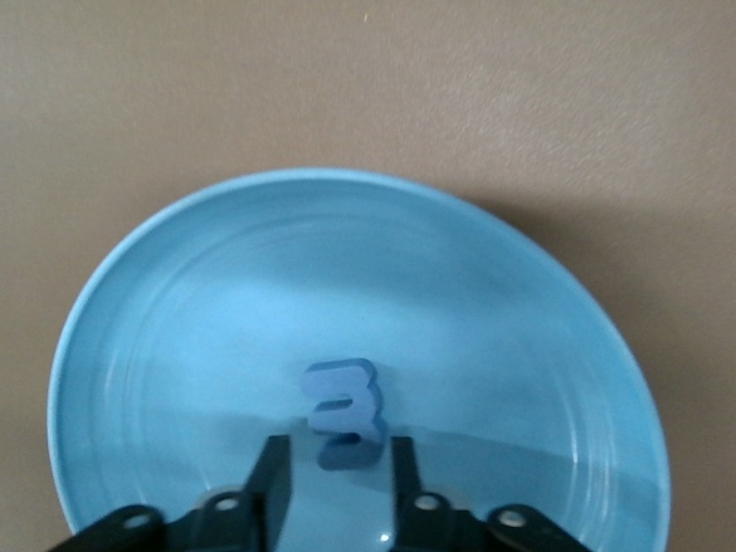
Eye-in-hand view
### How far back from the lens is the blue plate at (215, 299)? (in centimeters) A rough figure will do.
Maybe 16 centimeters.

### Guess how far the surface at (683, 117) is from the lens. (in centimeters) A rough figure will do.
Somewhere near 13 centimeters.

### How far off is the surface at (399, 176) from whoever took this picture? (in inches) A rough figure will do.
Somewhere near 6 inches.

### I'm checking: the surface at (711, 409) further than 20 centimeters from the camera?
no

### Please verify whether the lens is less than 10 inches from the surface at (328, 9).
yes

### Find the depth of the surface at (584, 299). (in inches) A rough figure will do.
That's 5 inches.

